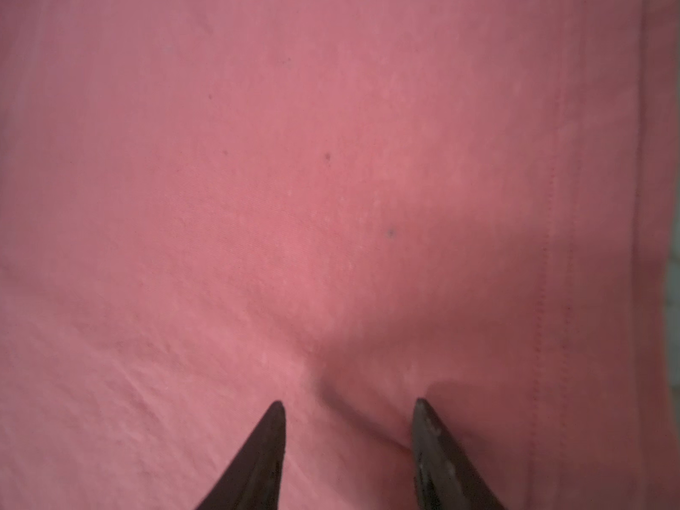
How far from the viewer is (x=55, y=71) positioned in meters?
0.240

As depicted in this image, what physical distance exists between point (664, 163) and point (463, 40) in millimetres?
75

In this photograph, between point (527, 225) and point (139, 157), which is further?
point (139, 157)

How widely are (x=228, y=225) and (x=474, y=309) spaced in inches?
4.36

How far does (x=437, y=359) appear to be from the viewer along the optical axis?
97mm

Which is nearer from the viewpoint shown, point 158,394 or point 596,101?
point 596,101

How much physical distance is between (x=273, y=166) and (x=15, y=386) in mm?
229

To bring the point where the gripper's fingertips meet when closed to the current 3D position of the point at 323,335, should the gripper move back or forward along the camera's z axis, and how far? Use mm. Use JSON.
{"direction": "forward", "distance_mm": 19}

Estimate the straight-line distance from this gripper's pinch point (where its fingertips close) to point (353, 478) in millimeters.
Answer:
27

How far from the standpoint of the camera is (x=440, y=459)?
0.224 ft

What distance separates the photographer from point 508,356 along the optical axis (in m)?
0.089

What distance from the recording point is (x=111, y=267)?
171mm

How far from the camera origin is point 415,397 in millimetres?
98

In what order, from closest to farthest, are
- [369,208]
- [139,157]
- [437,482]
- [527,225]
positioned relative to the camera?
[437,482], [527,225], [369,208], [139,157]

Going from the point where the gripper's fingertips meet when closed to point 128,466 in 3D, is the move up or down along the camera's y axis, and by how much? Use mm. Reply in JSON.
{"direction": "down", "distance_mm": 48}

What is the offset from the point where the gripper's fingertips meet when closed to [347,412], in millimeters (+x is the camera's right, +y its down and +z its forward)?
(1, 5, 13)

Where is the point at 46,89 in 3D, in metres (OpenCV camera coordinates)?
(-0.241, -0.128, 0.243)

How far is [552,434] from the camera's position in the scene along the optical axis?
3.22 inches

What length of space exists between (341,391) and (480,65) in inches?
4.91

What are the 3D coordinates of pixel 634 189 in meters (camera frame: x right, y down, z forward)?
(0.087, -0.018, 0.081)

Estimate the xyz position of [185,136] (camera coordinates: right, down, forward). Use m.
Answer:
(-0.085, -0.062, 0.161)

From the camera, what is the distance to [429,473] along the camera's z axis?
0.259 ft

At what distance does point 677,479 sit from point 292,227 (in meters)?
0.136

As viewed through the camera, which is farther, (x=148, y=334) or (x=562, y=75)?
(x=148, y=334)

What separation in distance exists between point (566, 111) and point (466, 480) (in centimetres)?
10.5

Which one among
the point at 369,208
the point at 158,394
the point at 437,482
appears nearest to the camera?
the point at 437,482

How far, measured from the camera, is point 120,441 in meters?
0.150
